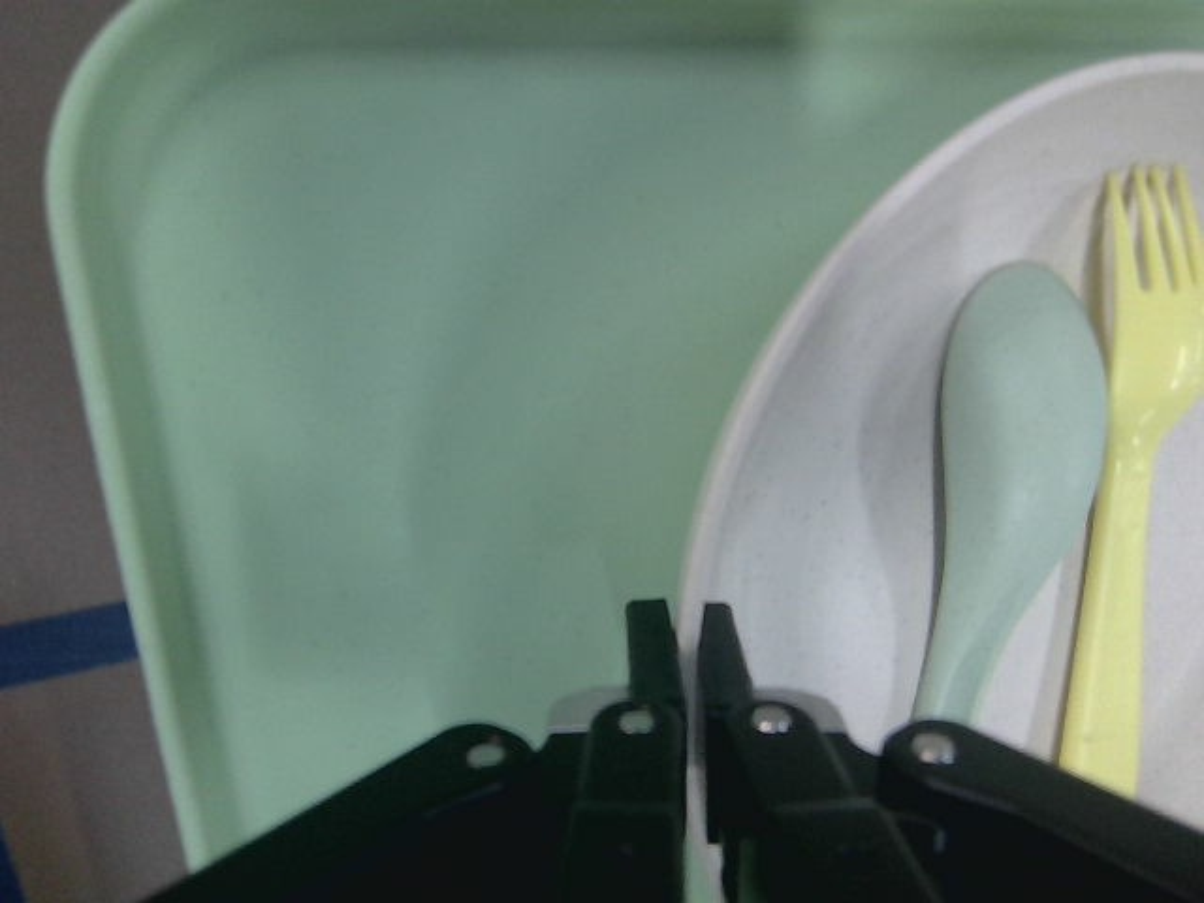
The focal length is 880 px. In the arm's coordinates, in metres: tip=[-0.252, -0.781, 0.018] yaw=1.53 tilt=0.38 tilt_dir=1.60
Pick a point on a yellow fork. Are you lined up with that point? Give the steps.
Yellow fork: at (1156, 362)
Going straight down, the gripper lands at: (680, 662)
Error right in the image ≈ 0.094 m
Error up in the image ≈ 0.051 m
Image right, in the arm's axes = (cos(yaw), sin(yaw)) = (cos(1.53), sin(1.53)) = (0.041, 0.999)
Image up, in the arm's axes = (-sin(yaw), cos(yaw)) = (-0.999, 0.041)
Move = error right · image right + error up · image up = 0.094 · (0.041, 0.999) + 0.051 · (-0.999, 0.041) = (-0.047, 0.096) m
Target = tip + move = (-0.252, -0.781) + (-0.047, 0.096) = (-0.299, -0.685) m
Length of the move = √((-0.047)² + 0.096²) = 0.107 m
Lined up (within 0.02 m)? 0.107 ≥ 0.02, so no
